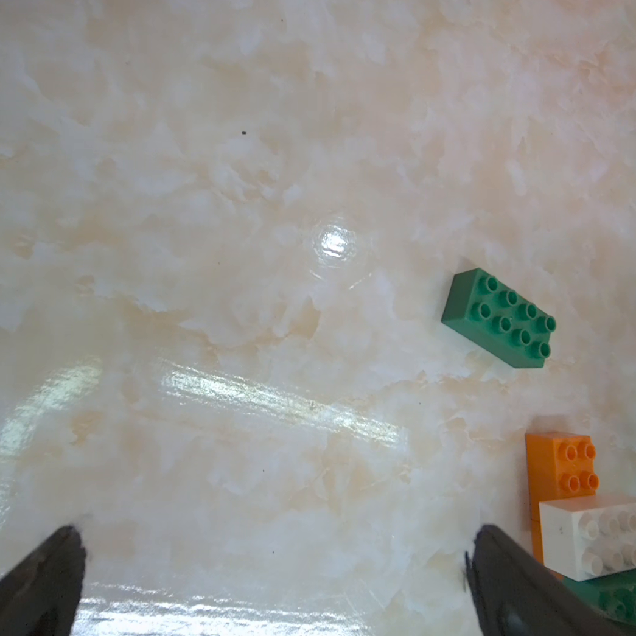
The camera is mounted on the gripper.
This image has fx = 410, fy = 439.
Operator: Check the distance from my fingertips to the loose green brick at (497, 319). Report lengths in inches. Digits only.
Robot: 8
